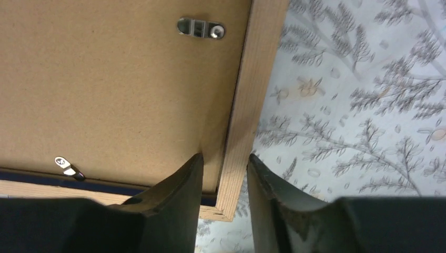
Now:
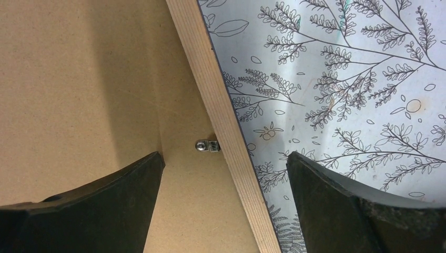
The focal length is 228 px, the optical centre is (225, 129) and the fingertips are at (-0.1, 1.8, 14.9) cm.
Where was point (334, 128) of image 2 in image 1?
[366, 119]
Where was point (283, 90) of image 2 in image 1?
[354, 53]
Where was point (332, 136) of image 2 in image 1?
[359, 125]
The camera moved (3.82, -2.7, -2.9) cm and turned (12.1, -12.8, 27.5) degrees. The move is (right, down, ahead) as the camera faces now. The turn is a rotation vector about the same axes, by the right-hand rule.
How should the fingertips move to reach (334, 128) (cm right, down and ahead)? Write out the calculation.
Match in image 1: (366, 119)
Lens distortion: small
With the camera's turn undone = (366, 119) rotated by (-12.1, 12.8, -27.5) degrees = (430, 80)
Shift in x = 430 - 334 = 96 px
Pixels from centre = 430 - 225 = 205 px
Depth = (focal length × move right - pixels from centre × move ahead) / shift = (228 × 3.82 - 205 × (-2.9)) / 96 = (870.96 - (-594.5)) / 96 = 1465.46 / 96 = 15.3 cm
Right of the camera ≈ 7.4 cm
Down from the camera ≈ 0.0 cm
Offset = (right, down, depth) - fingertips = (7.4, 0.0, 15.3) - (-0.1, 1.8, 14.9) = (7.5, -1.8, 0.4) cm
Would the fingertips close on that exact spot? no
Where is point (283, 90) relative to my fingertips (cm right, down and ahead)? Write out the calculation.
Match in image 1: (354, 53)
Lens distortion: small
With the camera's turn undone = (354, 53) rotated by (-12.1, 12.8, -27.5) degrees = (371, 30)
Shift in x = 371 - 283 = 88 px
Pixels from centre = 371 - 225 = 146 px
Depth = (focal length × move right - pixels from centre × move ahead) / shift = (228 × 3.82 - 146 × (-2.9)) / 88 = (870.96 - (-423.4)) / 88 = 1294.36 / 88 = 14.7 cm
Right of the camera = (x - centre x) × depth / focal length = (283 - 225) × 14.7 / 228 = 3.7 cm
Down from the camera = (y - centre y) × depth / focal length = (90 - 129) × 14.7 / 228 = -2.5 cm
Offset = (right, down, depth) - fingertips = (3.7, -2.5, 14.7) - (-0.1, 1.8, 14.9) = (3.8, -4.3, -0.2) cm
Would the fingertips close on that exact spot? no
